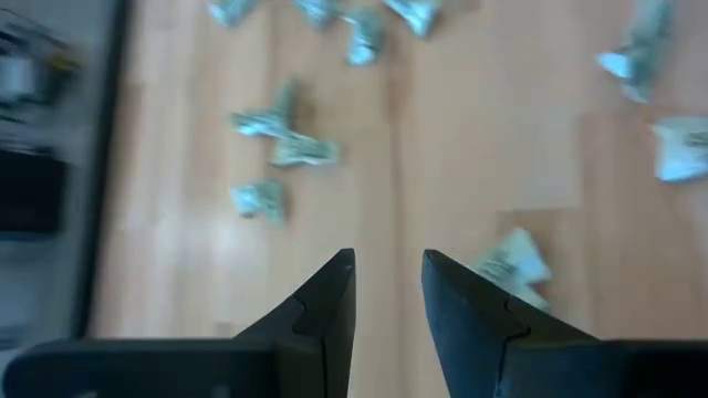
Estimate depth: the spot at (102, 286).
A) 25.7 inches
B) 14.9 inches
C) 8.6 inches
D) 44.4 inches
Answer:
B) 14.9 inches
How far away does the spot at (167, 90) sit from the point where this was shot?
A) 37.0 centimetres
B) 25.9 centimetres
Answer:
A) 37.0 centimetres
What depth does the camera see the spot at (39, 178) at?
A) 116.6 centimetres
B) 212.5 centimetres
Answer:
B) 212.5 centimetres
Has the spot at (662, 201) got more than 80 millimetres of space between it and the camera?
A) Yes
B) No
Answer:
A) Yes
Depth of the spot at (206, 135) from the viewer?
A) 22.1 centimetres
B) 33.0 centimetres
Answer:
B) 33.0 centimetres
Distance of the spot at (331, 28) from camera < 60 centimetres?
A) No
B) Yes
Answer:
B) Yes
